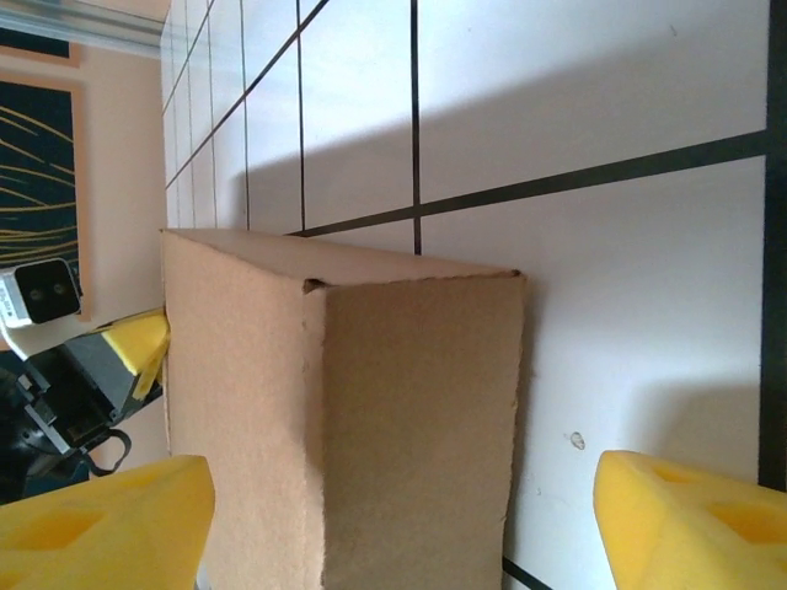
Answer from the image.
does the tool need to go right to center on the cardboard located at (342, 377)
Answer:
No.
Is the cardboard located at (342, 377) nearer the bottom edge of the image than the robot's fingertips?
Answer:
No.
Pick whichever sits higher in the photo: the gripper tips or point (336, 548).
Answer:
The gripper tips.
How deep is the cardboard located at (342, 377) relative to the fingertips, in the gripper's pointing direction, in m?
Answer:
0.005 m.
